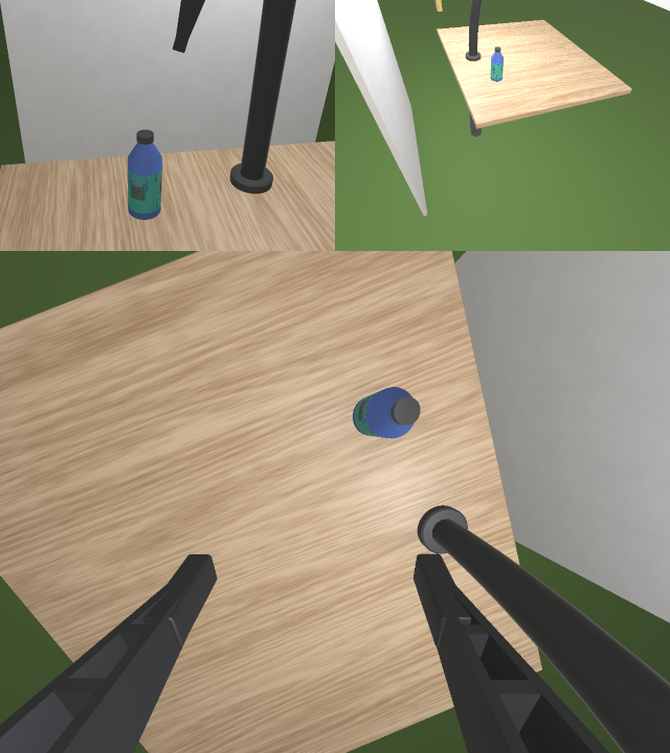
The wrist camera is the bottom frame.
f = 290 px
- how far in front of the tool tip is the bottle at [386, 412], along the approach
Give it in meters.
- 0.253 m
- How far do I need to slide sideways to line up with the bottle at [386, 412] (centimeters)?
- 6.7 cm right
